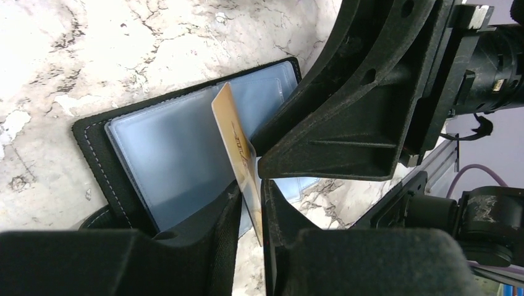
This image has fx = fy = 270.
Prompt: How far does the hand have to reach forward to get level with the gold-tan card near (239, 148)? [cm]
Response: 1.7 centimeters.

